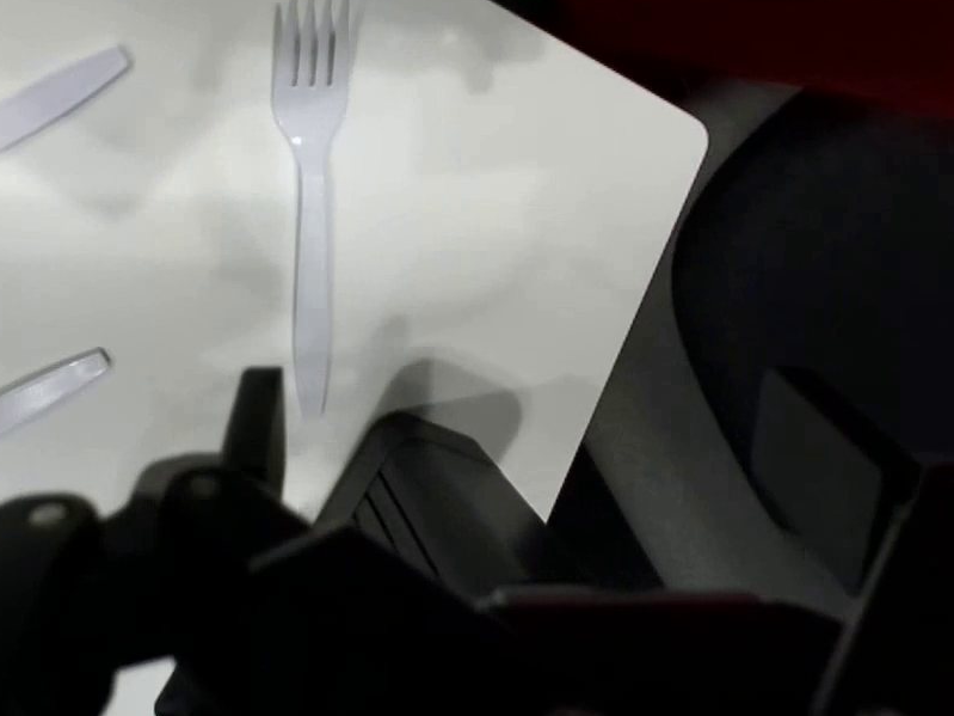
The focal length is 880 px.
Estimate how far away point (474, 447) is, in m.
0.35
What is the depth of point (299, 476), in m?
0.35
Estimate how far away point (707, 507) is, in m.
0.68
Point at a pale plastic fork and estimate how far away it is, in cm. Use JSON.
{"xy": [312, 51], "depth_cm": 29.4}
